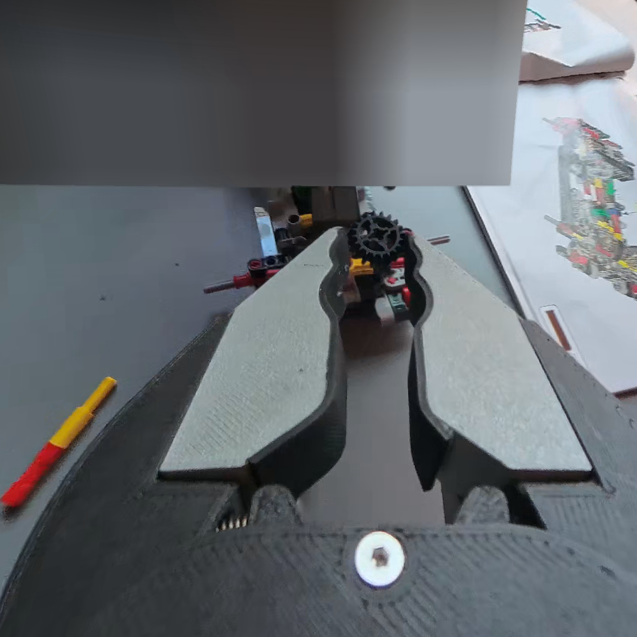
Input: How far off is the surface at [600, 336] from the surface at [356, 374]?
Options: 66 mm | 134 mm
Output: 134 mm
Input: What's the z-distance of the surface at [498, 389] from the camera?
Options: 121 mm | 75 mm
Output: 75 mm
Input: Estimate the camera's range to the surface at [356, 374].
Options: 208 mm | 114 mm
Output: 208 mm
Input: Find the depth of the surface at [600, 336].
Options: 204 mm | 347 mm | 591 mm | 1006 mm
Output: 204 mm
Input: how far is it the surface at [485, 361] to the surface at [31, 486]
Options: 195 mm | 19 mm | 90 mm | 42 mm
Output: 195 mm
Input: How much farther off is the surface at [31, 486] than the surface at [485, 361]?
Options: 80 mm | 163 mm | 56 mm | 114 mm
Output: 114 mm
Input: What's the distance from my viewpoint to the surface at [319, 231]?
Options: 50 mm | 198 mm | 99 mm | 397 mm
Output: 198 mm
Input: Estimate, in the real 3D scene, the distance from the surface at [477, 373] to the surface at [319, 231].
Options: 135 mm | 40 mm | 60 mm | 90 mm
Output: 135 mm
